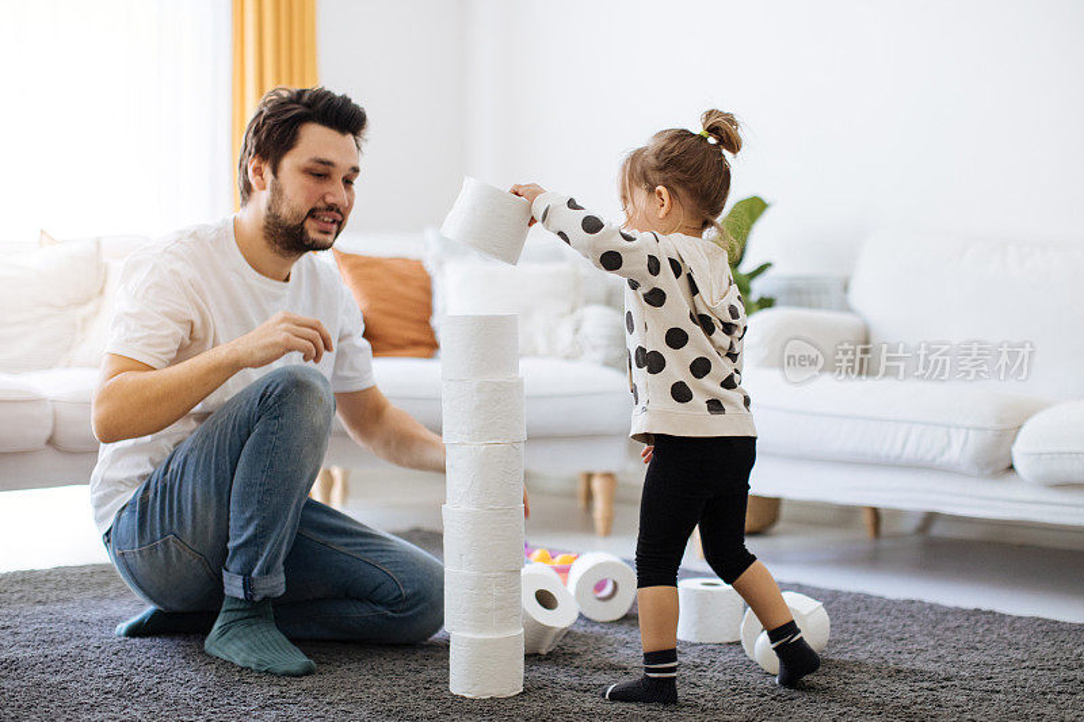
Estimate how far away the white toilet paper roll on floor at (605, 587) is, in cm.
218.8
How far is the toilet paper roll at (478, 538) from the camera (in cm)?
161.5
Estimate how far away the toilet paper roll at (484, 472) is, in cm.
161.7
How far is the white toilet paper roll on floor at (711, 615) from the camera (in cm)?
203.5
